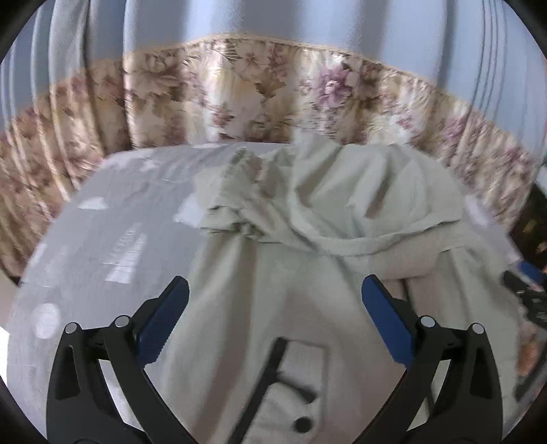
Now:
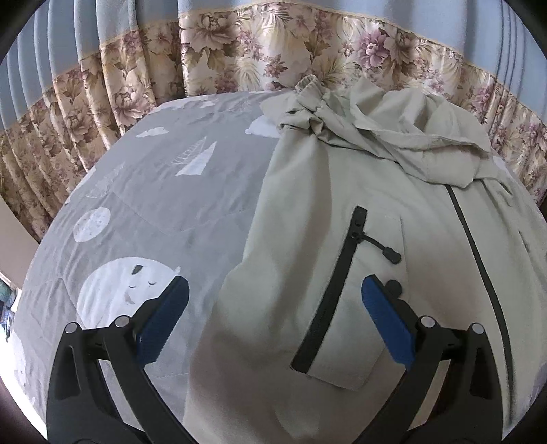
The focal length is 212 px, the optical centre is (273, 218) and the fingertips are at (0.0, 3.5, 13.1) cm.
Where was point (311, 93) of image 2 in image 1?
[241, 179]
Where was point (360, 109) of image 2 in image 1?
[300, 195]
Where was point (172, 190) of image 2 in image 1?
[102, 301]
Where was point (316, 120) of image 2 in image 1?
[241, 222]
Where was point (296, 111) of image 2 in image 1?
[219, 207]
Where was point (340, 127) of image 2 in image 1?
[270, 231]
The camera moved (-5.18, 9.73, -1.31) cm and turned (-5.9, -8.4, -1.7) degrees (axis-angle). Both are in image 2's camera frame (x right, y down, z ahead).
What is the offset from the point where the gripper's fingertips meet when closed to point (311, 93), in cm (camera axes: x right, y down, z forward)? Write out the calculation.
Same point in image 1: (241, 179)
Lens distortion: too large to triangulate
Depth by eye ≈ 24.3 cm
Right of the camera ≈ 5.1 cm
Down from the camera ≈ -16.7 cm
From the fingertips = (right, down, depth) − fingertips = (5.1, -16.7, 24.3) − (0.0, 3.5, 13.1) = (5.1, -20.2, 11.2) cm
Is that point where the fingertips would close? no
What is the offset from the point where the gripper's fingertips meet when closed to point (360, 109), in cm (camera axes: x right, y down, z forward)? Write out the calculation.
Same point in image 1: (300, 195)
Lens distortion: too large to triangulate
Depth by eye ≈ 24.6 cm
Right of the camera ≈ 12.1 cm
Down from the camera ≈ -15.1 cm
From the fingertips = (right, down, depth) − fingertips = (12.1, -15.1, 24.6) − (0.0, 3.5, 13.1) = (12.1, -18.6, 11.5) cm
Is that point where the fingertips would close? no
